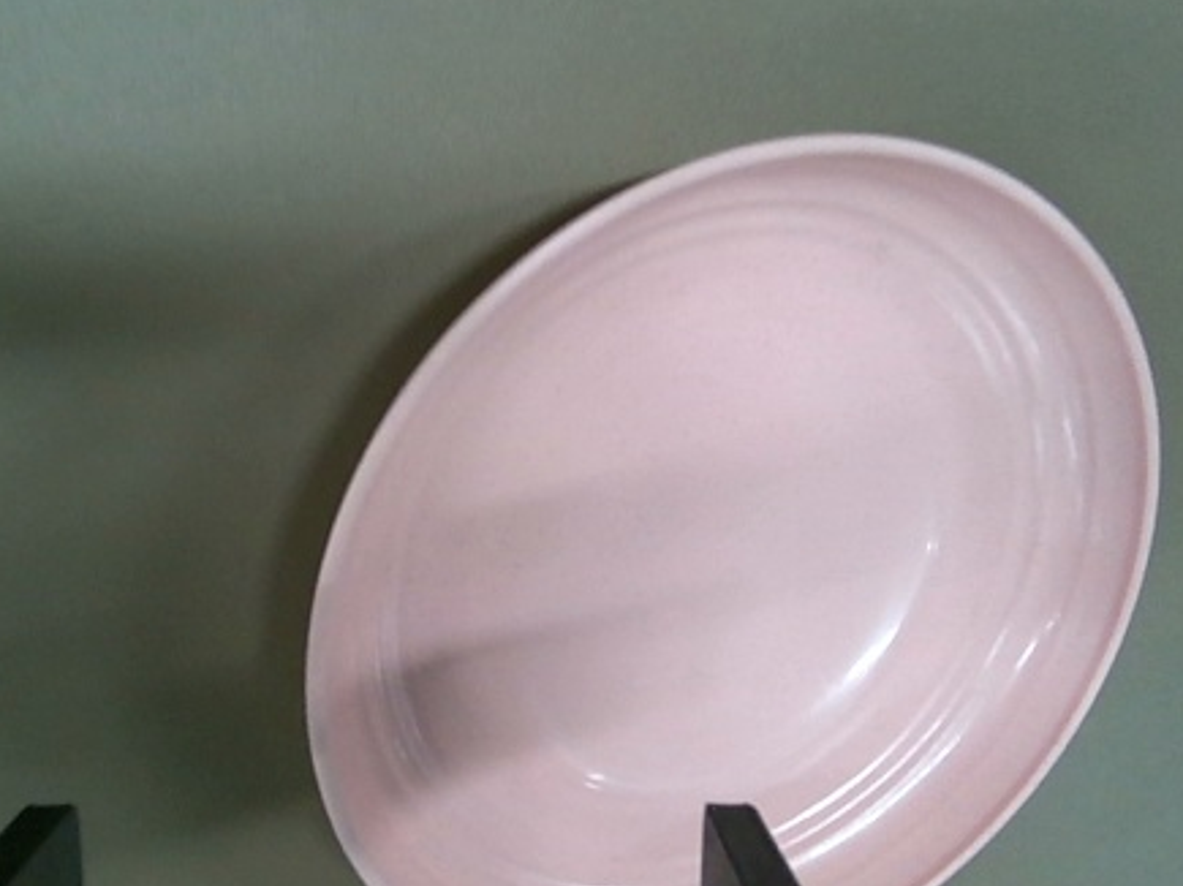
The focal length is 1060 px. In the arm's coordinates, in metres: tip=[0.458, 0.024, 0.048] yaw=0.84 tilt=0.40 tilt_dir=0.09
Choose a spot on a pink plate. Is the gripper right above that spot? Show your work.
Pink plate: pixel (757, 506)
Spot straight below the gripper: (343, 691)
Gap right in the picture ≈ 0.097 m
Gap up in the picture ≈ 0.017 m
Picture right, in the arm's axes = (cos(yaw), sin(yaw)) = (cos(0.84), sin(0.84)) = (0.667, 0.745)
Picture up, in the arm's axes = (-sin(yaw), cos(yaw)) = (-0.745, 0.667)
Move = gap right × picture right + gap up × picture up = 0.097 × (0.667, 0.745) + 0.017 × (-0.745, 0.667) = (0.052, 0.084) m
Goal = tip + move = (0.458, 0.024) + (0.052, 0.084) = (0.510, 0.108) m
Length of the move = √(0.052² + 0.084²) = 0.099 m
Lined up (within 0.02 m)? 0.099 ≥ 0.02, so no
